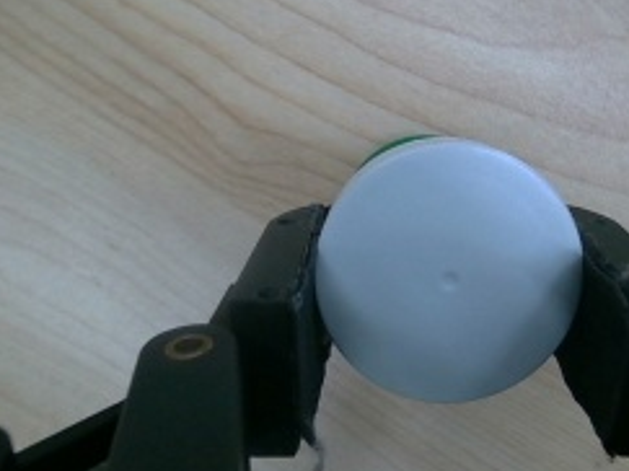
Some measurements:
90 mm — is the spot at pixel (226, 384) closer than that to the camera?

Yes

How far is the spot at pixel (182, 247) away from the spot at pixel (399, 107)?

Just about 66 mm.

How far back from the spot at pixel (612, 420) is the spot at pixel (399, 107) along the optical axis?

Looks like 65 mm.

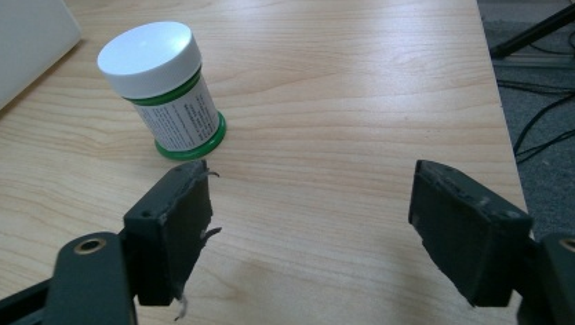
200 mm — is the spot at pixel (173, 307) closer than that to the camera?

Yes

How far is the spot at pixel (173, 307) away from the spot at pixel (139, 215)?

Just about 62 mm.

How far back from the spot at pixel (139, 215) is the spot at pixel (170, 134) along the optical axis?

Looks like 76 mm.

